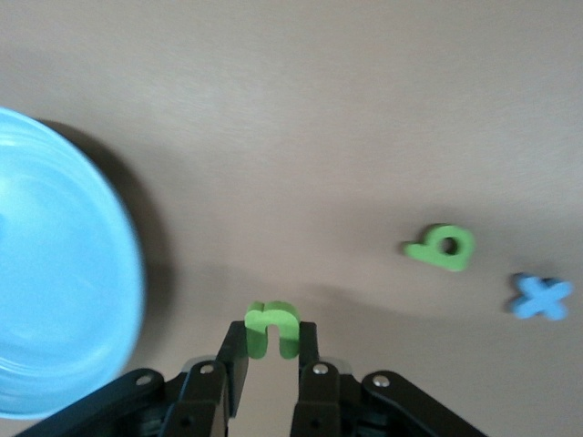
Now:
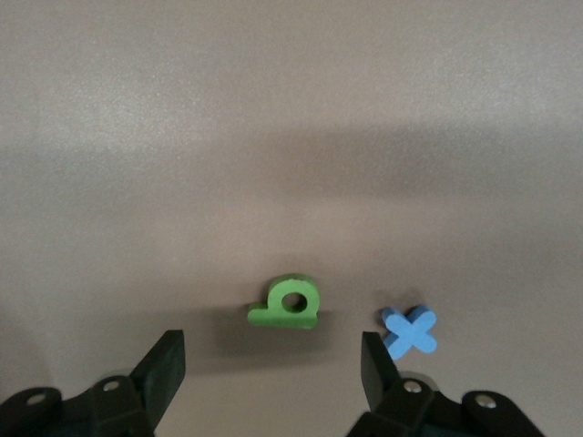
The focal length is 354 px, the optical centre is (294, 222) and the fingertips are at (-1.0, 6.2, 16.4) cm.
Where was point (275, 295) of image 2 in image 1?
[434, 237]
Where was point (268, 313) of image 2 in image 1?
[425, 250]
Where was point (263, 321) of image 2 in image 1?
[419, 256]
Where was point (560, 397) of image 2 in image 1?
out of view
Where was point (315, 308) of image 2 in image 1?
[465, 256]
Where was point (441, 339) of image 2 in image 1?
[573, 310]
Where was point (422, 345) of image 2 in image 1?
[552, 311]
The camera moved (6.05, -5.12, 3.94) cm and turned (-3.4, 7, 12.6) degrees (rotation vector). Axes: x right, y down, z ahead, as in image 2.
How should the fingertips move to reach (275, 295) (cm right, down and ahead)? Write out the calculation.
Match in image 1: (434, 237)
Lens distortion: small
Without the rotation = (434, 237) rotated by (3.4, -7, -12.6) degrees = (384, 191)
Disparity in x = 384 − 275 = 109 px
Pixels from centre = 384 − 294 = 90 px
Depth = (focal length × move right − pixels from centre × move ahead) ÷ disparity = (354 × 6.05 − 90 × 3.94) ÷ 109 = (2141.7 − 354.6) ÷ 109 = 1787.1 ÷ 109 = 16.4 cm
Right of the camera = (x − centre x) × depth ÷ focal length = (275 − 294) × 16.4 ÷ 354 = -0.9 cm
Down from the camera = (y − centre y) × depth ÷ focal length = (295 − 222) × 16.4 ÷ 354 = 3.4 cm
Offset = (right, down, depth) − fingertips = (-0.9, 3.4, 16.4) − (-1.0, 6.2, 16.4) = (0.1, -2.8, 0.0) cm
Would closing now pinch that exact spot? no
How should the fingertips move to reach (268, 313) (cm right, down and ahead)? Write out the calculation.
Match in image 1: (425, 250)
Lens distortion: small
Without the rotation = (425, 250) rotated by (3.4, -7, -12.6) degrees = (379, 205)
Disparity in x = 379 − 268 = 111 px
Pixels from centre = 379 − 294 = 85 px
Depth = (focal length × move right − pixels from centre × move ahead) ÷ disparity = (354 × 6.05 − 85 × 3.94) ÷ 111 = (2141.7 − 334.9) ÷ 111 = 1806.8 ÷ 111 = 16.3 cm
Right of the camera = (x − centre x) × depth ÷ focal length = (268 − 294) × 16.3 ÷ 354 = -1.2 cm
Down from the camera = (y − centre y) × depth ÷ focal length = (313 − 222) × 16.3 ÷ 354 = 4.2 cm
Offset = (right, down, depth) − fingertips = (-1.2, 4.2, 16.3) − (-1.0, 6.2, 16.4) = (-0.2, -2.0, -0.1) cm
Would closing now pinch that exact spot? no
